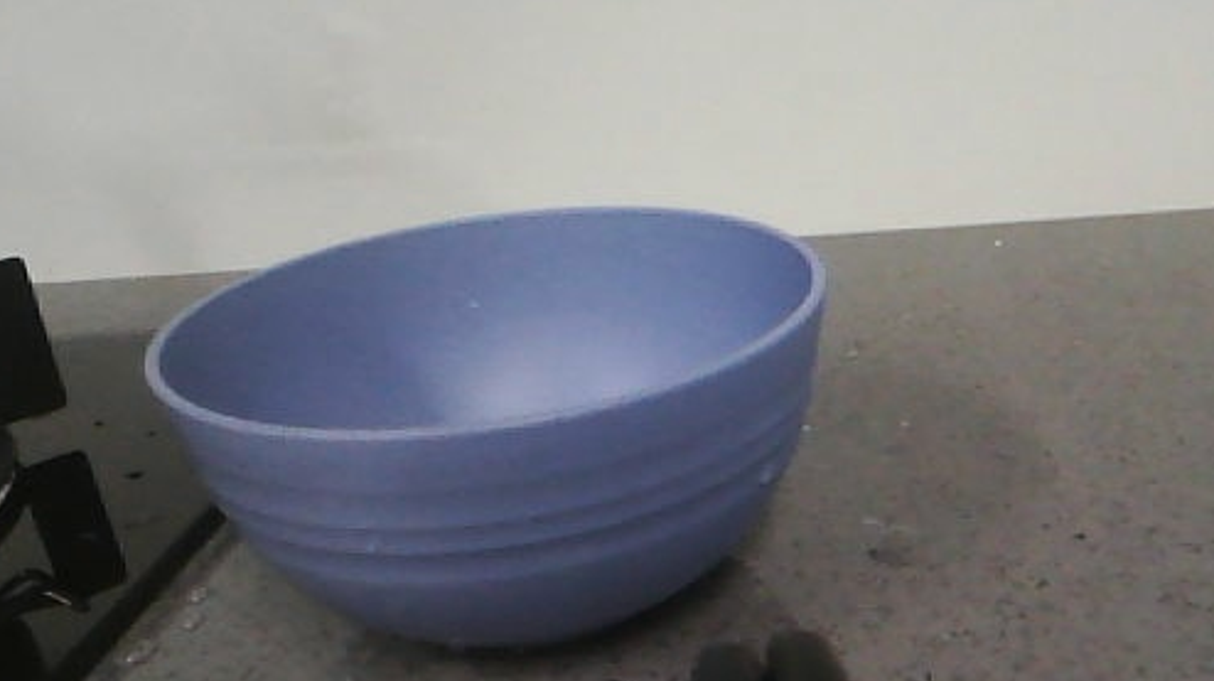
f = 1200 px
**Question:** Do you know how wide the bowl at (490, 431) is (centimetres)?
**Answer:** 12.1 centimetres

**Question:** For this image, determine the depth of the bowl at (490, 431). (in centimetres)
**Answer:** 20.4 centimetres

